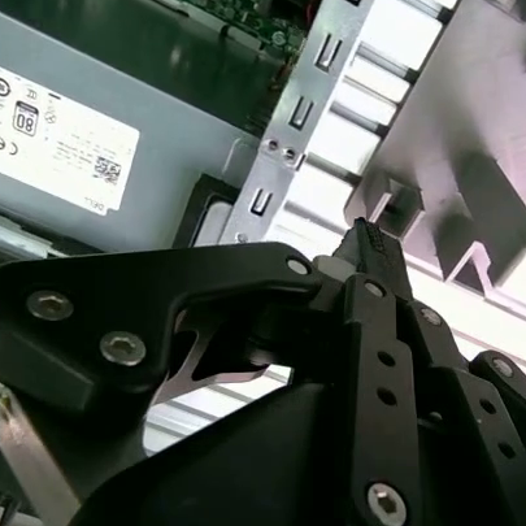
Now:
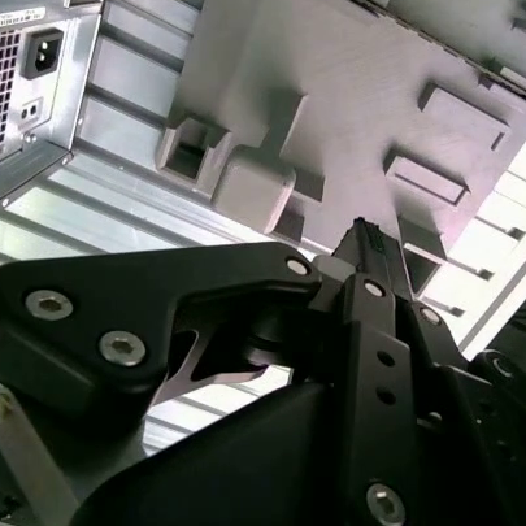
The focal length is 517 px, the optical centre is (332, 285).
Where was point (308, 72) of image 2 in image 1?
[504, 139]
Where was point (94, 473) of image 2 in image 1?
on the gripper
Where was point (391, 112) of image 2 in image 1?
out of view
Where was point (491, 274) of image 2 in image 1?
out of view
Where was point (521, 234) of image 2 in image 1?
out of view
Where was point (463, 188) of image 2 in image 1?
out of view
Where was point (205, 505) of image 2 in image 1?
on the gripper
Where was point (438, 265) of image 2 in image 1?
out of view
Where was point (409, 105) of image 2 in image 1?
out of view
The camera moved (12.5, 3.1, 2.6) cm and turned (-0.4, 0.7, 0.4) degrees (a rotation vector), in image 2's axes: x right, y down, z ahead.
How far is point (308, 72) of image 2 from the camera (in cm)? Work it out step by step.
Match in image 1: (504, 139)
Lens distortion: small
Without the rotation = (504, 139) rotated by (0.4, -0.7, -0.4) degrees = (496, 135)
Shift in x = 496 - 308 = 188 px
Pixels from centre = 496 - 332 = 164 px
Depth = (focal length · move right - pixels from centre · move ahead) / shift = (517 · 12.5 - 164 · 2.6) / 188 = (6462.5 - 426.4) / 188 = 6036.1 / 188 = 32.1 cm
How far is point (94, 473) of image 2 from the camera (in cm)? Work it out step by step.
Match in image 1: it moves with the camera, so can't triangulate
Estimated depth ≈ 7.0 cm
